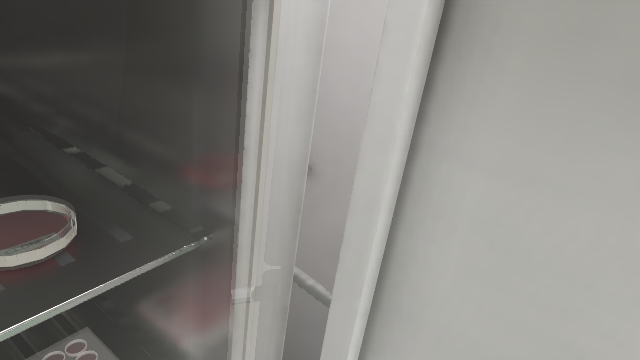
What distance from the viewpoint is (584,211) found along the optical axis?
0.215m

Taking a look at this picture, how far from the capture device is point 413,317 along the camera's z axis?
0.285 meters

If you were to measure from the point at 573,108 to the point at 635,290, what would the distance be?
102mm

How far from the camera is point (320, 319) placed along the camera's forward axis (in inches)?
26.83

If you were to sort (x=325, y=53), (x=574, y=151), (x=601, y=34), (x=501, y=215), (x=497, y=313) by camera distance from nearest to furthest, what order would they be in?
(x=601, y=34), (x=574, y=151), (x=501, y=215), (x=497, y=313), (x=325, y=53)

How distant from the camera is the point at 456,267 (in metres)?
0.258

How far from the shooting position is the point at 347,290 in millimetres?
258

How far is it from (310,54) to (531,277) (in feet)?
0.590

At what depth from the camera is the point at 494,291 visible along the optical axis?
0.827 ft

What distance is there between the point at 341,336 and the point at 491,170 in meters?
0.141

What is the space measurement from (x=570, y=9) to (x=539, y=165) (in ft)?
0.247

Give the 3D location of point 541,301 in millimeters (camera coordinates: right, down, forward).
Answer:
(128, 70, 241)

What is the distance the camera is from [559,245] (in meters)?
0.226

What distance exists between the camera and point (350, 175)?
56.6 cm

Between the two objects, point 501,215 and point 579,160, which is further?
point 501,215

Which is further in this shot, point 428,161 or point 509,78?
point 428,161

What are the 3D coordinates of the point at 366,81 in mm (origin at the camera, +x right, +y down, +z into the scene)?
(57, -121, 512)

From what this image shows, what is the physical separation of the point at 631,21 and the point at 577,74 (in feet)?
0.093

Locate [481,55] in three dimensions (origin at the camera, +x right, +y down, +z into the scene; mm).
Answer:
(82, -63, 213)

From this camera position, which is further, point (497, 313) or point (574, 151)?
point (497, 313)

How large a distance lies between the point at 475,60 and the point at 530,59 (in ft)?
0.083

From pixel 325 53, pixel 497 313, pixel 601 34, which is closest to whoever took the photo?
pixel 601 34

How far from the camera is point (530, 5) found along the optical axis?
196 millimetres
